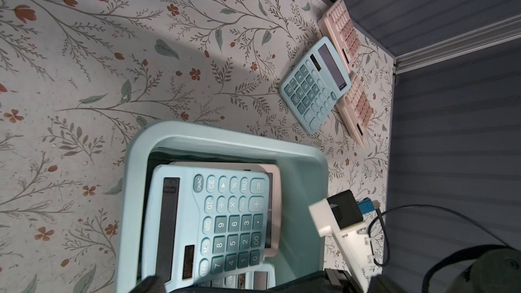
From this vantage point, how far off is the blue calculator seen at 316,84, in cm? approximately 43.1cm
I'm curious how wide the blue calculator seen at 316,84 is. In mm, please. approximately 151mm
